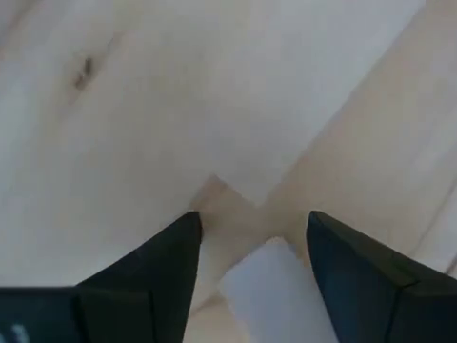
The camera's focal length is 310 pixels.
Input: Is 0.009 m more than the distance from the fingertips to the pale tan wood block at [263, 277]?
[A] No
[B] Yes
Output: [A]
